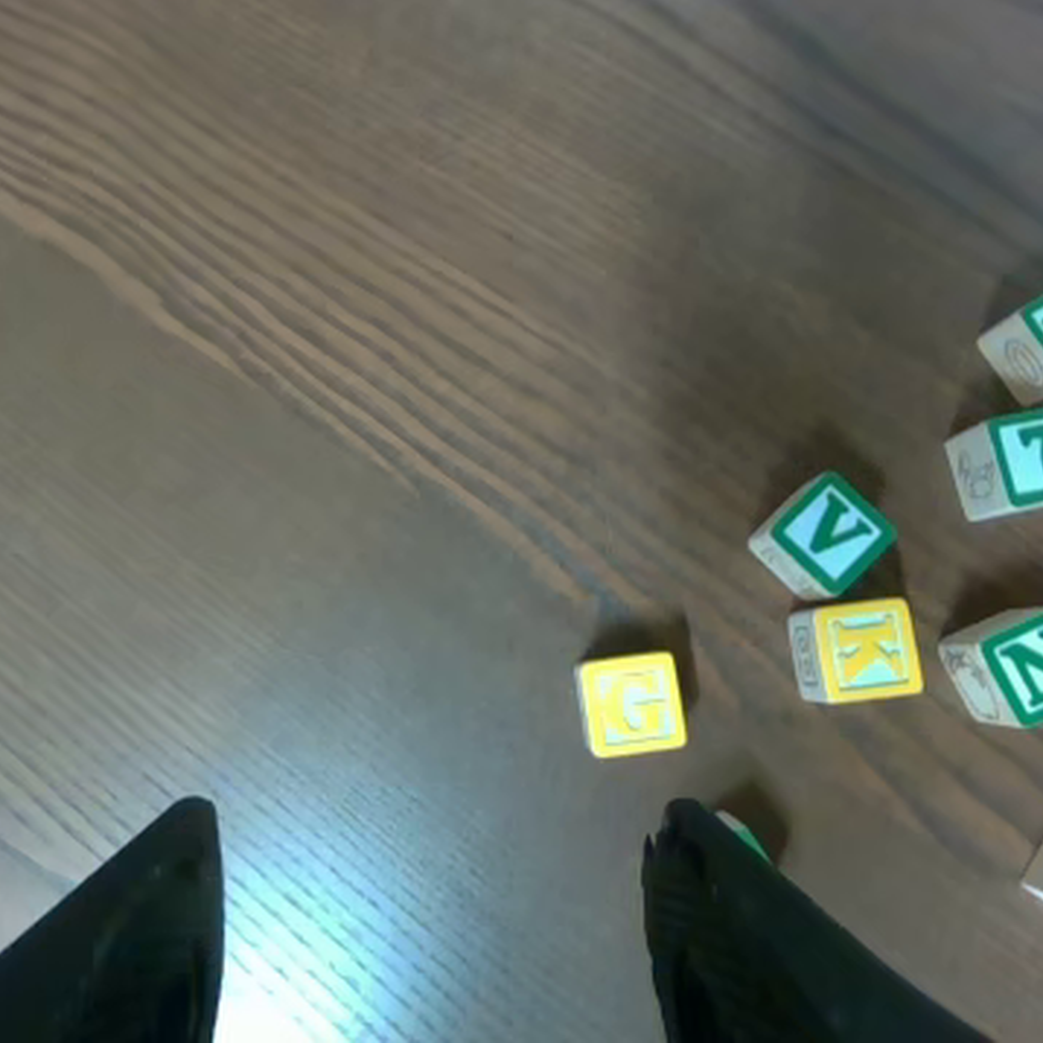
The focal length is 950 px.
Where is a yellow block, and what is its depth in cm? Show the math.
Pixel: (869, 668)
Edges: (819, 657), (917, 643)
Size in the image = sqrt((917 - 819)**2 + (657 - 643)**2) = 99 px
Physical size ~ 3.1 cm
Distance from the camera = focal length * physical size / size in the image = 950 * 3.1 / 99 = 29.7 cm
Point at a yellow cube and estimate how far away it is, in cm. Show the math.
Pixel: (630, 683)
Edges: (584, 712), (680, 698)
Size in the image = sqrt((680 - 584)**2 + (712 - 698)**2) = 97 px
Physical size ~ 3.1 cm
Distance from the camera = focal length * physical size / size in the image = 950 * 3.1 / 97 = 30.4 cm
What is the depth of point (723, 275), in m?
0.350
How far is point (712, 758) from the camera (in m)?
0.326
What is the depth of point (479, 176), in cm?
36.5
